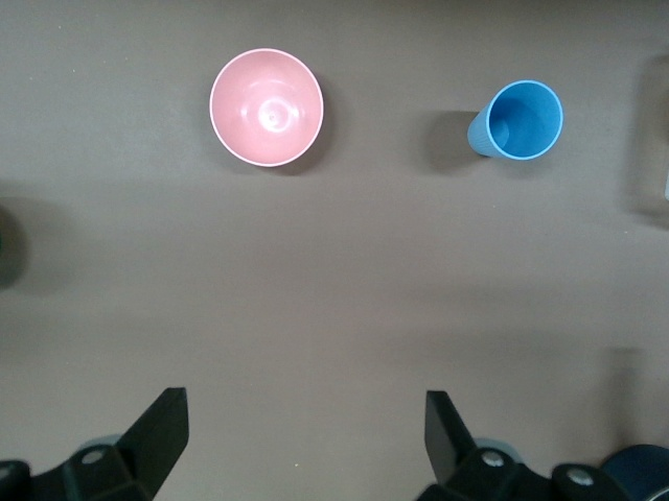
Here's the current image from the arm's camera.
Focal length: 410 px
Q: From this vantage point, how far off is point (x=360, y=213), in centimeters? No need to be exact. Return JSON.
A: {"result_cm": 55}
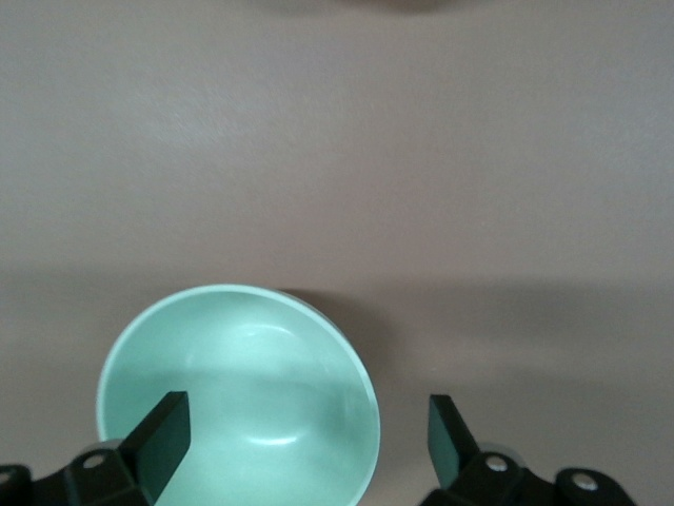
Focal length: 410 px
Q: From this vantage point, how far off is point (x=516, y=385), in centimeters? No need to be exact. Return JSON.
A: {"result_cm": 23}
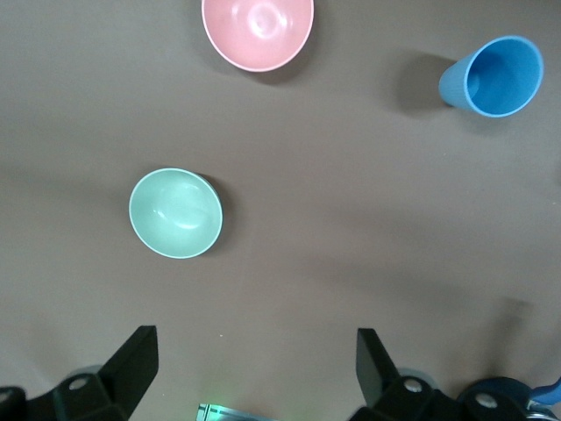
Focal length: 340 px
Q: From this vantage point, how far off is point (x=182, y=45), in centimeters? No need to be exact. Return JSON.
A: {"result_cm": 47}
